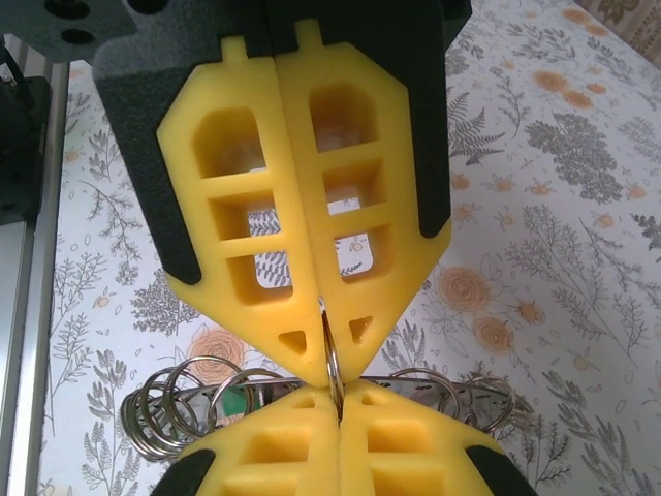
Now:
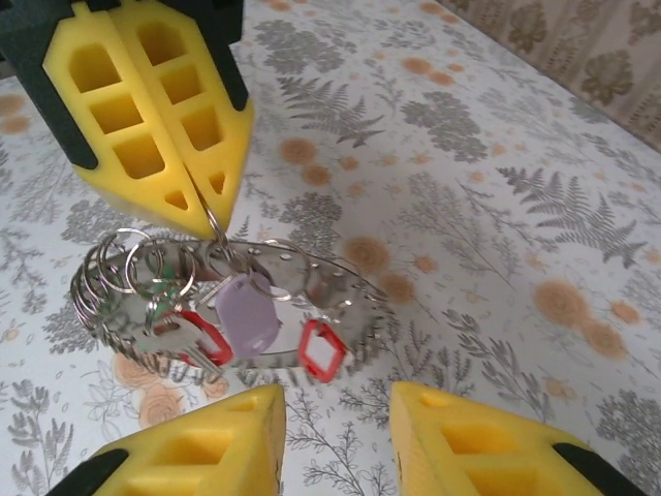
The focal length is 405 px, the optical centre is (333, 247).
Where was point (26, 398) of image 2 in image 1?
[106, 368]
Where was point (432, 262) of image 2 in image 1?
[538, 312]
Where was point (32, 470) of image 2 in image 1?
[102, 443]
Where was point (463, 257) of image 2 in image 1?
[576, 313]
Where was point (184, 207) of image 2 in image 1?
moved
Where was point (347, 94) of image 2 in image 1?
[467, 104]
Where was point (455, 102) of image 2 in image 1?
[591, 129]
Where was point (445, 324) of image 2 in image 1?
[545, 389]
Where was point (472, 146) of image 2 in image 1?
[604, 183]
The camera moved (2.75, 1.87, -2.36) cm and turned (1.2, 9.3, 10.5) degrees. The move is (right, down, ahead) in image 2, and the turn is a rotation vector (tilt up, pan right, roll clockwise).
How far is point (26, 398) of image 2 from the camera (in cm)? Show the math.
Match in image 1: (106, 368)
Lens distortion: small
Corrected for the turn = (106, 368) rotated by (-1.2, -9.3, -10.5) degrees = (39, 442)
Parallax in y = 442 − 398 = 44 px
Pixels from centre = 442 − 247 = 195 px
Depth = (focal length × move down − pixels from centre × move ahead) / parallax = (405 × 1.87 − 195 × (-2.36)) / 44 = (757.35 − (-460.2)) / 44 = 1217.55 / 44 = 27.7 cm
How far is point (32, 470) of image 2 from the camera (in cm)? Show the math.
Match in image 1: (102, 443)
Lens distortion: small
Corrected for the turn = (102, 443) rotated by (-1.2, -9.3, -10.5) degrees = (50, 526)
Parallax in y = 526 − 470 = 56 px
Pixels from centre = 526 − 247 = 279 px
Depth = (focal length × move down − pixels from centre × move ahead) / parallax = (405 × 1.87 − 279 × (-2.36)) / 56 = (757.35 − (-658.44)) / 56 = 1415.79 / 56 = 25.3 cm
